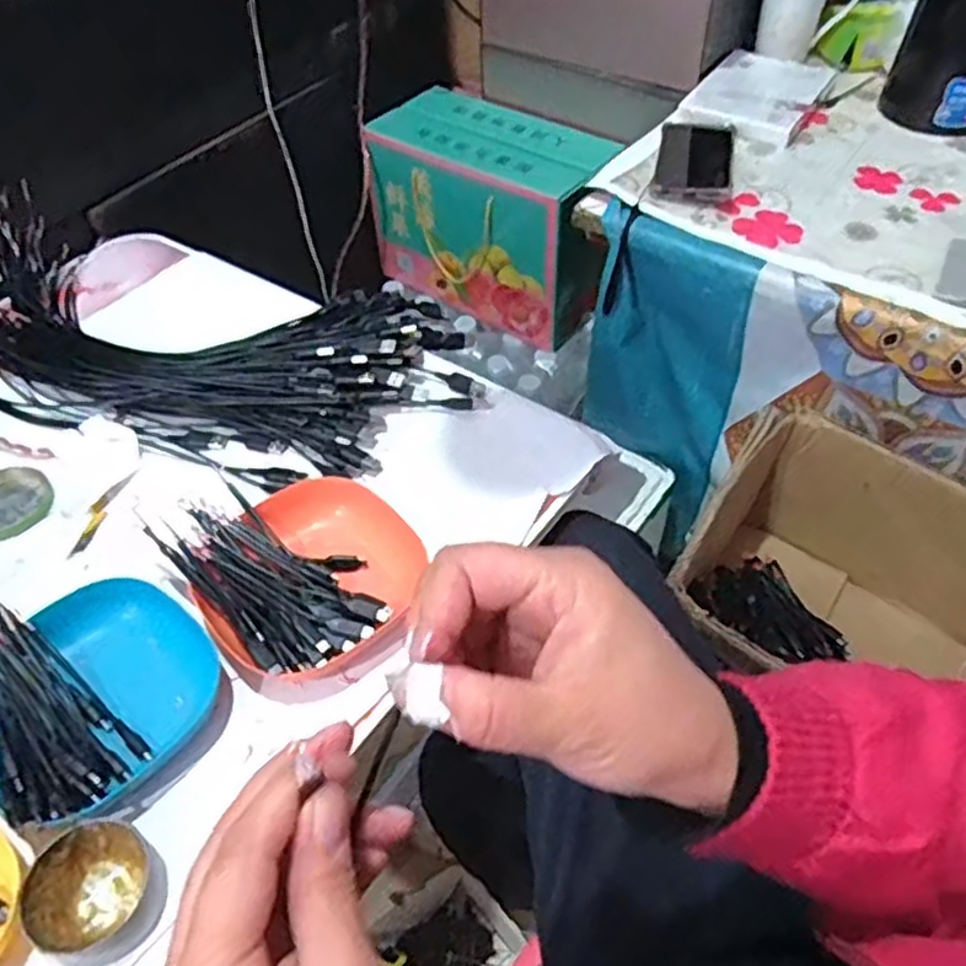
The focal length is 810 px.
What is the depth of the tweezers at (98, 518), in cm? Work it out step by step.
Opposite edges: (126, 476), (72, 557)
True span across the view ≈ 7.3 cm
Span in the image = √((126 − 72)² + (557 − 476)²) = 97 px
Depth = focal length × true span ÷ span in the image = 810 × 7.3 ÷ 97 = 61.0 cm
